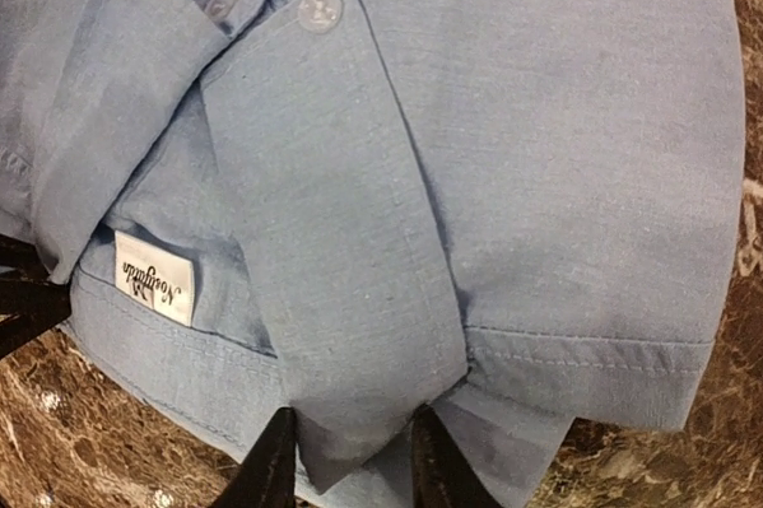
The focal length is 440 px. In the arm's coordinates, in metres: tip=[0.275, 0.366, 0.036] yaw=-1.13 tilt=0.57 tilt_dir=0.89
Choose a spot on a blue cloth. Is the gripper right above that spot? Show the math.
Blue cloth: at (431, 138)
Spot straight below the gripper: (356, 421)
Error right in the picture: about 0.017 m
Error up in the picture: about 0.066 m
Picture right, in the arm's axes = (cos(yaw), sin(yaw)) = (cos(-1.13), sin(-1.13)) = (0.427, -0.904)
Picture up, in the arm's axes = (-sin(yaw), cos(yaw)) = (0.904, 0.427)
Move = error right * picture right + error up * picture up = 0.017 * (0.427, -0.904) + 0.066 * (0.904, 0.427) = (0.067, 0.013) m
Target = tip + move = (0.275, 0.366) + (0.067, 0.013) = (0.342, 0.379) m
Length of the move = sqrt(0.067^2 + 0.013^2) = 0.068 m
Lined up (within 0.02 m)? 0.068 >= 0.02, so no
